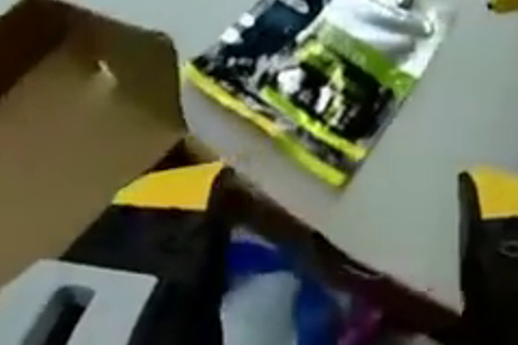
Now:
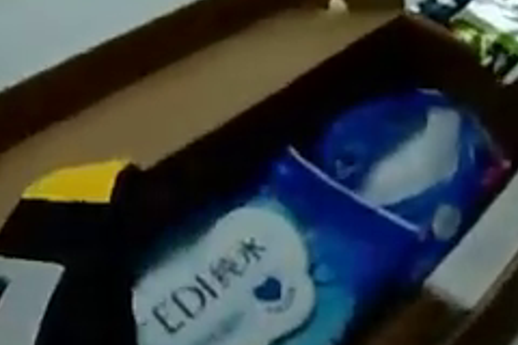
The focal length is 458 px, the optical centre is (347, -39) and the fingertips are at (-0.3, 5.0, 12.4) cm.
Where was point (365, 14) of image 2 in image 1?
[139, 111]
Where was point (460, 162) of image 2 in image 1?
out of view
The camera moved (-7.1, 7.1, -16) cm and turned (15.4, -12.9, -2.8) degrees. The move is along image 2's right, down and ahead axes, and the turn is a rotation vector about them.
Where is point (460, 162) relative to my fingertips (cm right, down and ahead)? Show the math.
In image 1: out of view, so can't triangulate
Estimated depth ≈ 24.5 cm
Right of the camera ≈ 6.6 cm
Down from the camera ≈ 11.8 cm
Offset = (right, down, depth) - fingertips = (6.6, 11.8, 24.5) - (-0.3, 5.0, 12.4) = (6.9, 6.8, 12.1) cm
Is that point where the fingertips would close? no
